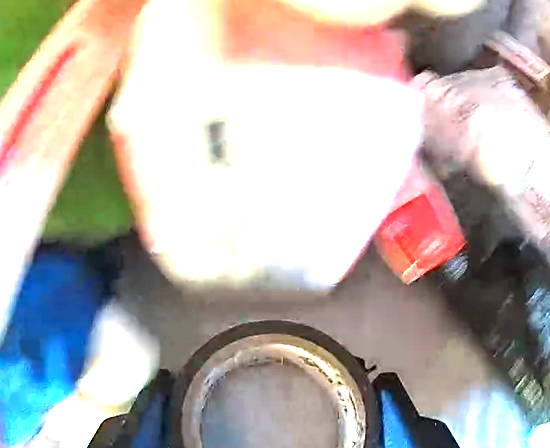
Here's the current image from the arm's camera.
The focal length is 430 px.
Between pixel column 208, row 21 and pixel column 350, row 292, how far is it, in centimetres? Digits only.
8.7
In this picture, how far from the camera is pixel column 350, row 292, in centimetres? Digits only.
12.5
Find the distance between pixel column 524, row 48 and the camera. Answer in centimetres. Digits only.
16.8
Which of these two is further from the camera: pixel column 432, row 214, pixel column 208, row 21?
pixel column 432, row 214
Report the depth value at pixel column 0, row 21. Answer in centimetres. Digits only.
8.5
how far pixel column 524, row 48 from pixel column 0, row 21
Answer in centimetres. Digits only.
21.0
